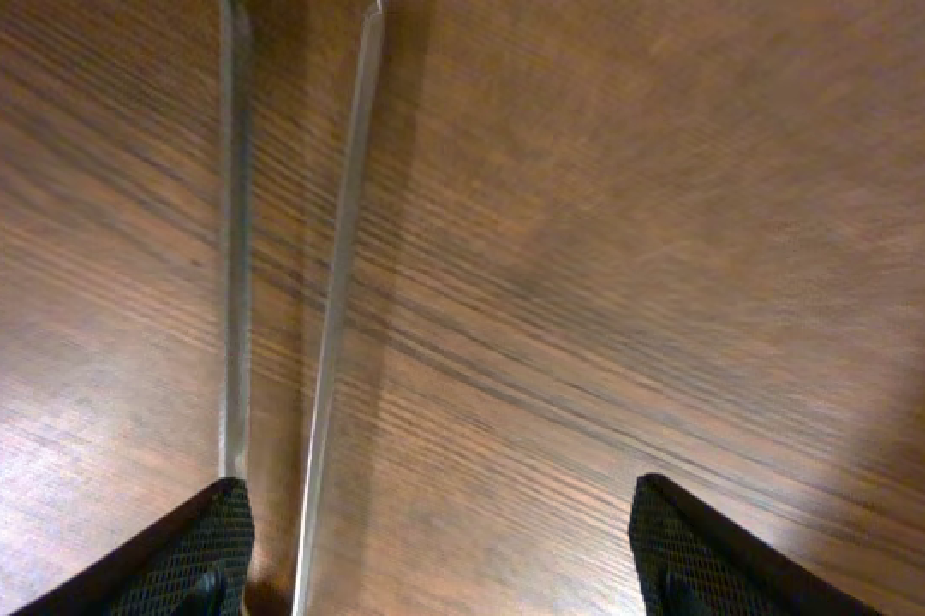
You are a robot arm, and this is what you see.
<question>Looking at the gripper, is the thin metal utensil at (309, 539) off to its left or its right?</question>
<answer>left</answer>
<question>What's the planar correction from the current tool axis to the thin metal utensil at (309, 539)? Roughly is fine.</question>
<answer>4 cm left and 6 cm down</answer>
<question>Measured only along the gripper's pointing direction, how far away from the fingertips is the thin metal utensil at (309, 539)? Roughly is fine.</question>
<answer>5 cm</answer>
